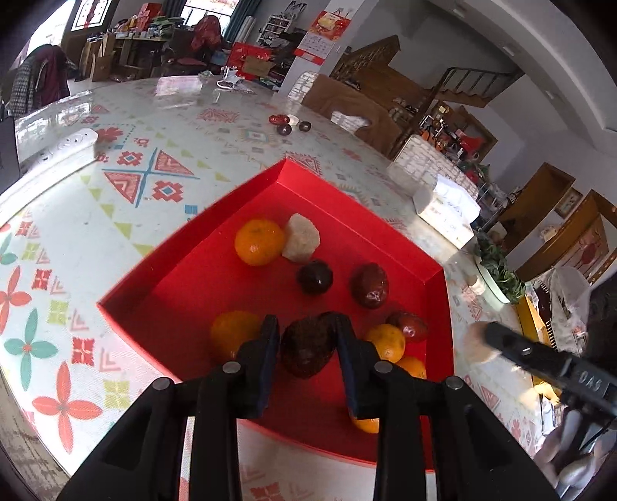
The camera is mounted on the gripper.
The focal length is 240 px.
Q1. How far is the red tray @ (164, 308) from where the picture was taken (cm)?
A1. Roughly 12.5cm from the viewpoint.

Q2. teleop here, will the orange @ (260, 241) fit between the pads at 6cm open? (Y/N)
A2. Y

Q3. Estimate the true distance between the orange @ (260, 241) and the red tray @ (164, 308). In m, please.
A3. Approximately 0.080m.

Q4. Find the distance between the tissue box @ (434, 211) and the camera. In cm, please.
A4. Somewhere near 41.9cm.

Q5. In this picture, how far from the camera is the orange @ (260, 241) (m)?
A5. 0.162m or so.

